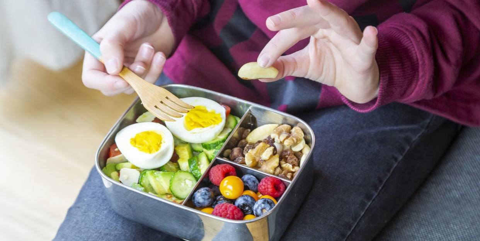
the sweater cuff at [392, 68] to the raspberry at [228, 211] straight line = 0.192 meters.
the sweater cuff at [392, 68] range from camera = 0.633 meters.
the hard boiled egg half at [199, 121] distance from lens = 0.655 meters.
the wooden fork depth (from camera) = 0.646 meters.
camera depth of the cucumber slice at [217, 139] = 0.655 meters.
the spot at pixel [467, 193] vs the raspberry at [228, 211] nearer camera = The raspberry at [228, 211].
